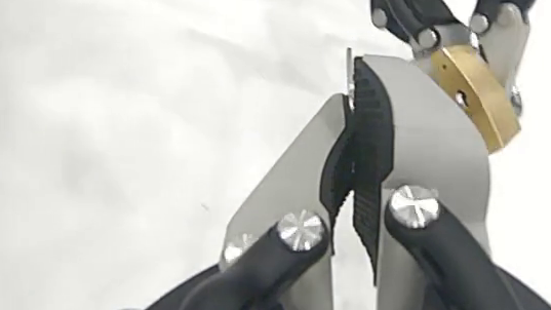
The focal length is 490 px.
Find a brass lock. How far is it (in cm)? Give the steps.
Pixel: (477, 100)
Edge pixels: (440, 47), (512, 137)
Span in pixels = sqrt((512 - 440)^2 + (137 - 47)^2) = 115 px
Real span: about 4.8 cm
Depth = focal length * real span / span in pixels = 490 * 4.8 / 115 = 20.5 cm
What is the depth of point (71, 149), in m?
0.320
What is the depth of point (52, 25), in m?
0.360
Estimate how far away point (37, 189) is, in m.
0.303
